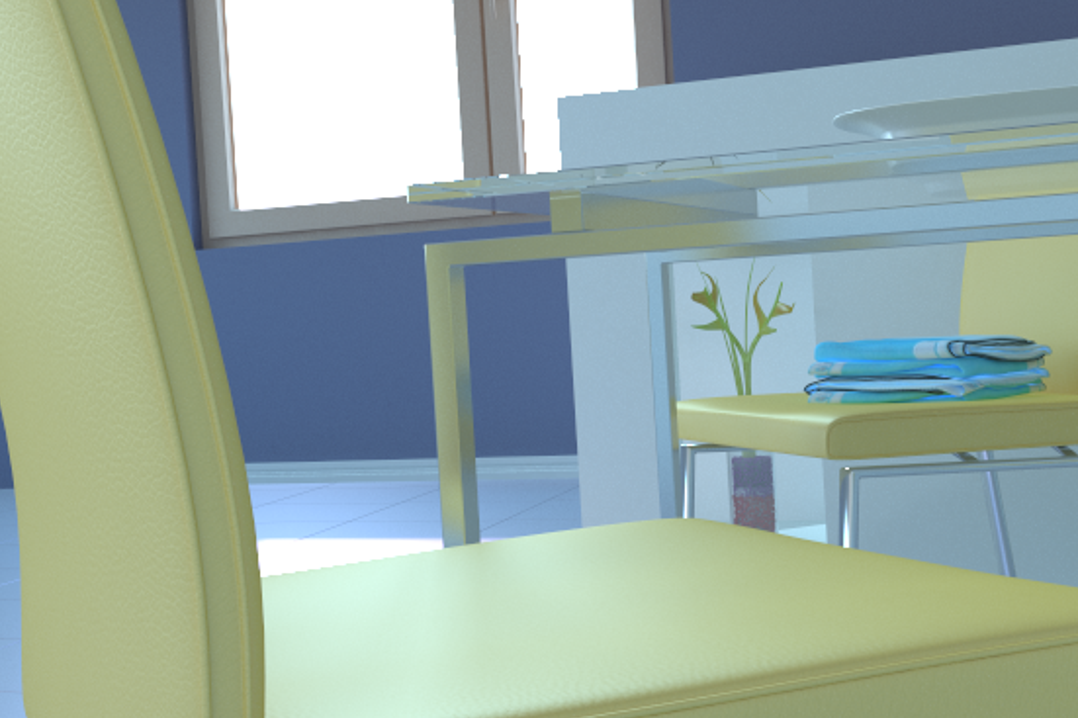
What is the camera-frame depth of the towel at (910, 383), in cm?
188.4
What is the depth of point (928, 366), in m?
1.872
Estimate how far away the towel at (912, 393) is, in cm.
188.9
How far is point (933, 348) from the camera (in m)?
1.867
